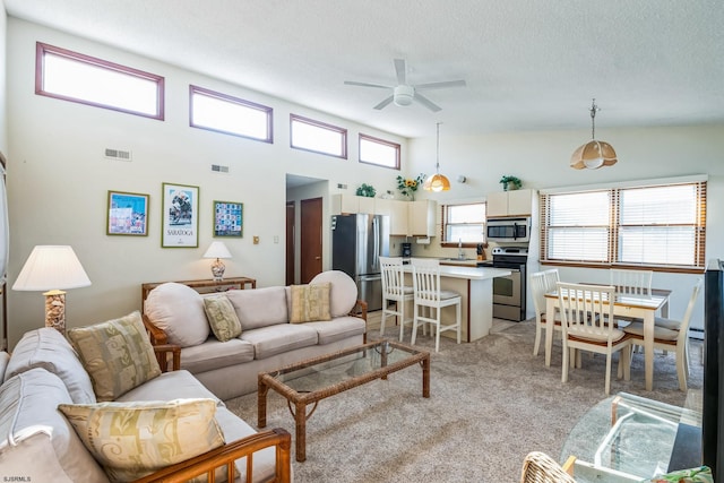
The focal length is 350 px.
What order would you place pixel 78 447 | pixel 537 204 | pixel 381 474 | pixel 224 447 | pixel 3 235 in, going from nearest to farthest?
1. pixel 78 447
2. pixel 224 447
3. pixel 381 474
4. pixel 3 235
5. pixel 537 204

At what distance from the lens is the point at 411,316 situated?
5223 mm

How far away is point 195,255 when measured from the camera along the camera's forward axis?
15.1 ft

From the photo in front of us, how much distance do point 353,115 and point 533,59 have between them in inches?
128

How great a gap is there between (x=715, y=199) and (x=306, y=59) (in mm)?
5333

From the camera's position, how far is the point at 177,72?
4.39m

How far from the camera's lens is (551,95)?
4051mm

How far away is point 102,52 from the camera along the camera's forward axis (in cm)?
389

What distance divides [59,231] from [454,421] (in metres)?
4.25

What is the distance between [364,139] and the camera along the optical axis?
21.9ft

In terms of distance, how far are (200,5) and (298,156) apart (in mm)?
2753

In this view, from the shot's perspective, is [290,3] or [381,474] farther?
[290,3]

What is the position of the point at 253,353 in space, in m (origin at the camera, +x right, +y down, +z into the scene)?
(-0.91, 0.95, 2.96)

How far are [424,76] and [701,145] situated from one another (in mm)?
3792

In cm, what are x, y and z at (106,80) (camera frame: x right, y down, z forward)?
(-291, -183, 399)

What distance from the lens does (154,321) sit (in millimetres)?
2738

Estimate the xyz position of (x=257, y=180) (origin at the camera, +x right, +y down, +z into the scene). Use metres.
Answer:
(-1.54, -0.90, 5.17)

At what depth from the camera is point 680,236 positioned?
4.74 metres

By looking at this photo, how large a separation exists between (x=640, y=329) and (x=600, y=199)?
2766 millimetres

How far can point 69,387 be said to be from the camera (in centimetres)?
154

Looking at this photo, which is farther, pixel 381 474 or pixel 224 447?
pixel 381 474

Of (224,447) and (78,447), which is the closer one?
(78,447)

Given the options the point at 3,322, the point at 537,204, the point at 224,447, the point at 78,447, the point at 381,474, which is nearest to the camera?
the point at 78,447
